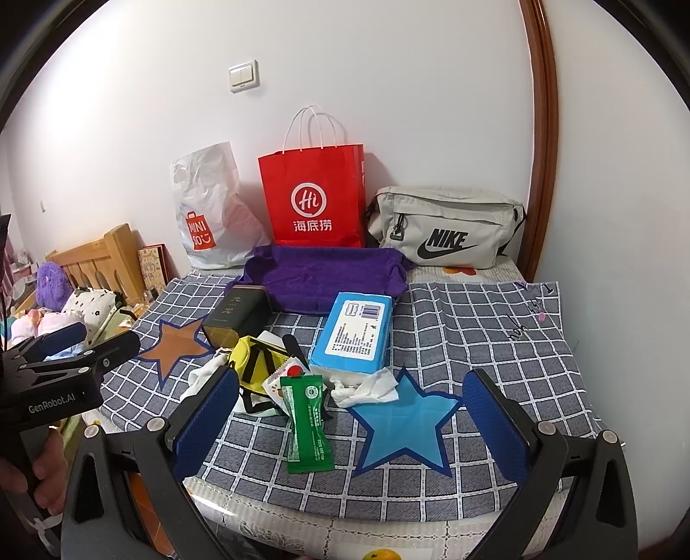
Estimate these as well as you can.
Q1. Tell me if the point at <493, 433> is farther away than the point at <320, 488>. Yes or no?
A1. no

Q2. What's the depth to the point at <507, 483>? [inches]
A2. about 8.3in

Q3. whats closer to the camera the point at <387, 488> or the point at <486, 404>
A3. the point at <486, 404>

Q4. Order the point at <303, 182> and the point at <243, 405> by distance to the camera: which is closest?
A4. the point at <243, 405>

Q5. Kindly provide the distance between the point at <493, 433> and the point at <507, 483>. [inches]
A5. about 10.2in

